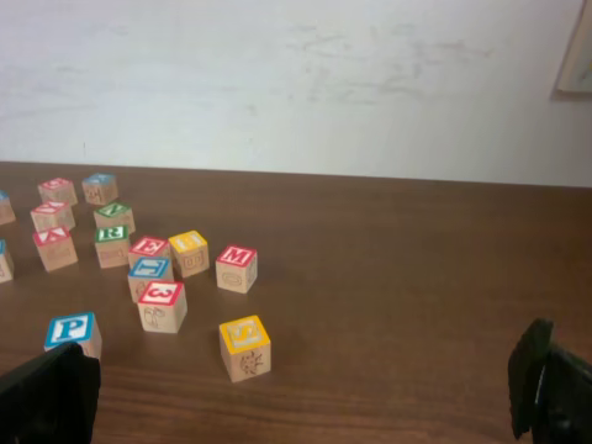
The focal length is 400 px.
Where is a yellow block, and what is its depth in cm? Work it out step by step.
Position in the image: (243, 332)
Edge pixels: (224, 340), (263, 329)
Size in the image = sqrt((263 - 224)^2 + (340 - 329)^2) = 41 px
Real size ≈ 2.9 cm
Depth = focal length * real size / size in the image = 400 * 2.9 / 41 = 28.3 cm
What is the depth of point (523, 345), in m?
0.09
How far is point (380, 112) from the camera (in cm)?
57.9
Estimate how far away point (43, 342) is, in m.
0.32
